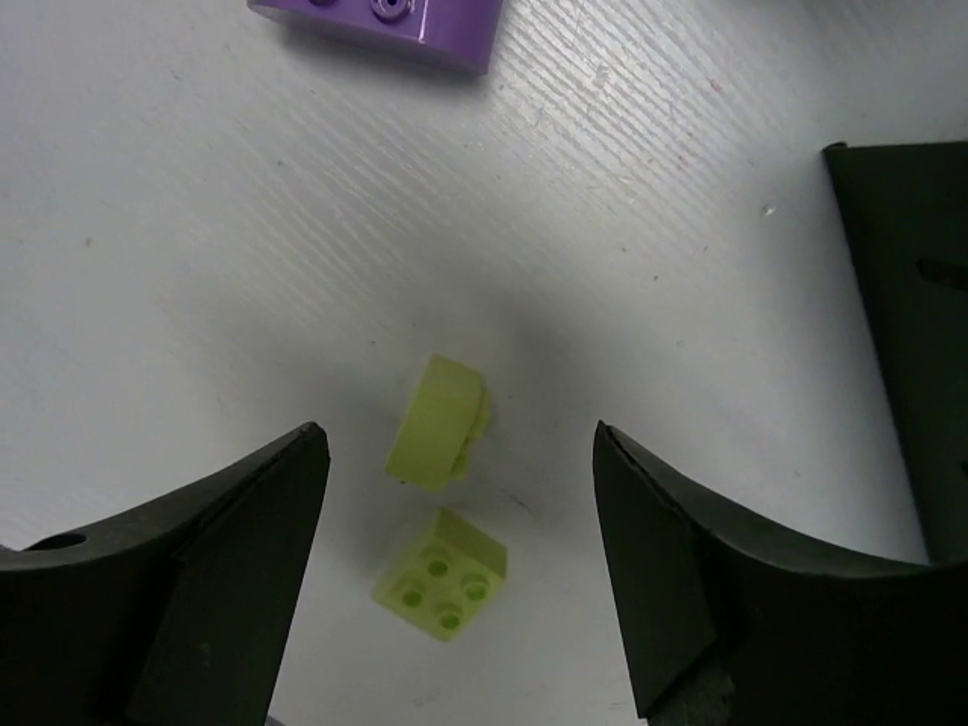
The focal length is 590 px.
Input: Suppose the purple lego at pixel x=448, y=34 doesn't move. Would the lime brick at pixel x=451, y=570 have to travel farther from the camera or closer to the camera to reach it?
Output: Closer.
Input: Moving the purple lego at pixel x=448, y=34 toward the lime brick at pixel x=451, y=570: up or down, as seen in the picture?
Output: Down.
